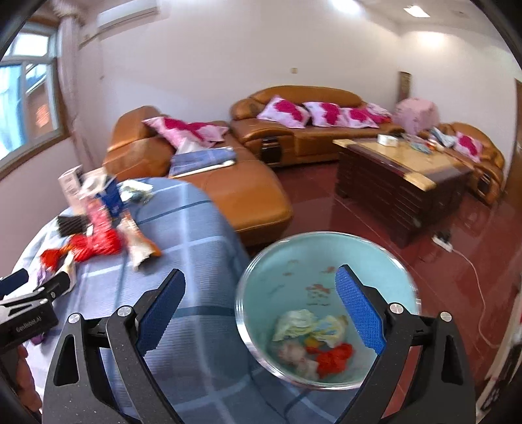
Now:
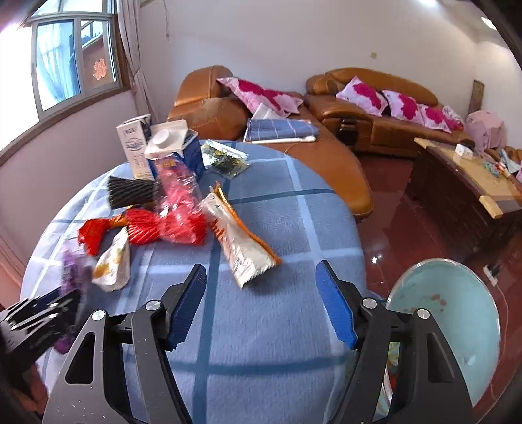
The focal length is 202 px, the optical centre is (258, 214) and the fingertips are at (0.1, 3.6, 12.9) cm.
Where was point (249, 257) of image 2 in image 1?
[140, 251]
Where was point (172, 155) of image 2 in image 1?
[95, 195]
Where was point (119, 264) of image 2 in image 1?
[69, 274]
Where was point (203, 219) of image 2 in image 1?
[117, 236]
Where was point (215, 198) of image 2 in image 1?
[126, 221]
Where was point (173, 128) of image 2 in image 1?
[96, 174]
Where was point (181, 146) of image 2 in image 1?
[102, 187]
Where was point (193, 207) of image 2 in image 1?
[107, 226]
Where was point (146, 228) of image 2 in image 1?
[84, 247]
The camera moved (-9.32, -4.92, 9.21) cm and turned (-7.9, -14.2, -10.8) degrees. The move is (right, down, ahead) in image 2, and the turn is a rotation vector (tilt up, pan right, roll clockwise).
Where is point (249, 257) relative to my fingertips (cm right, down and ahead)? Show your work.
Same point in image 1: (140, 251)
Lens distortion: noticeable, but triangulation still works here
Without the rotation = (140, 251) rotated by (7.9, 14.2, 10.8) degrees = (199, 205)
Parallax in y = 205 - 257 = -52 px
Pixels from centre = 205 - 214 = -9 px
Depth = (focal length × move down - pixels from centre × move ahead) / parallax = (202 × (-4.92) - (-9) × 9.21) / (-52) = (-993.84 - (-82.89)) / (-52) = -910.95 / (-52) = 17.5 cm
Right of the camera = (x - centre x) × depth / focal length = (249 - 258) × 17.5 / 202 = -0.8 cm
Down from the camera = (y - centre y) × depth / focal length = (257 - 214) × 17.5 / 202 = 3.7 cm
From the fingertips = (right, down, depth) - fingertips = (-0.8, 3.7, 17.5) - (0.1, 3.6, 12.9) = (-0.9, 0.1, 4.6) cm
Is that point where the fingertips would close? no
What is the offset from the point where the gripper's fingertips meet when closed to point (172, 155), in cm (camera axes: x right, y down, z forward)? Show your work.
Same point in image 1: (95, 195)
Lens distortion: too large to triangulate
Depth by eye ≈ 27.6 cm
Right of the camera ≈ -13.0 cm
Down from the camera ≈ -8.9 cm
From the fingertips = (right, down, depth) - fingertips = (-13.0, -8.9, 27.6) - (0.1, 3.6, 12.9) = (-13.1, -12.5, 14.7) cm
Is that point where the fingertips would close? no
